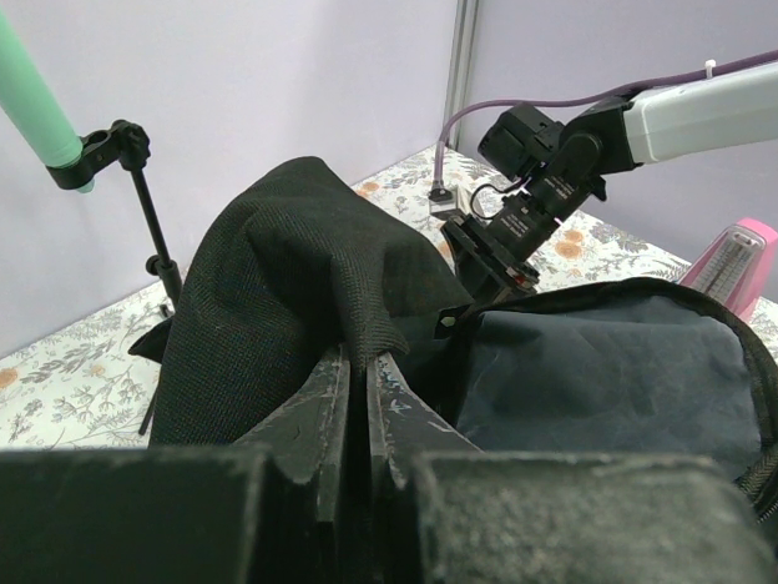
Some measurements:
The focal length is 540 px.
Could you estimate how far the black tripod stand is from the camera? about 0.428 m
